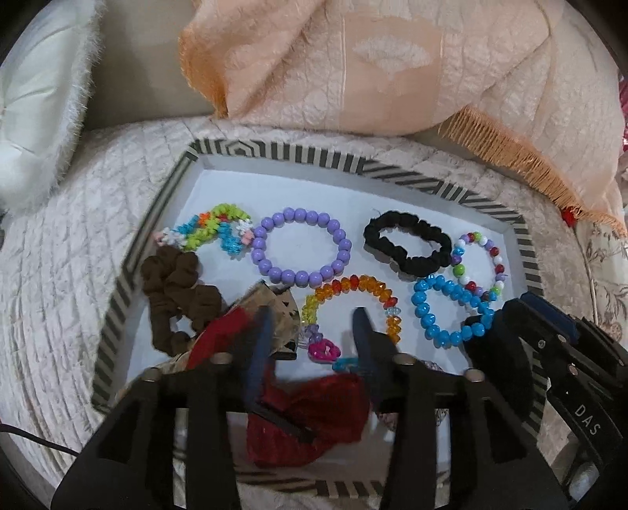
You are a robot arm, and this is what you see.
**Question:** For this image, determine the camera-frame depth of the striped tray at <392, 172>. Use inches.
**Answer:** 7.1

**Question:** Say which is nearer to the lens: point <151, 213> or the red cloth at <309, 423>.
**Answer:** red cloth at <309, 423>

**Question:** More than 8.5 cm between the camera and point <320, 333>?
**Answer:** Yes.

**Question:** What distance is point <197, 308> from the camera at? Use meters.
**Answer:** 0.133

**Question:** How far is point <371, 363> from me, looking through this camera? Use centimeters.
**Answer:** 8.1

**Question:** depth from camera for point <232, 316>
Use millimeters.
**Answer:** 115

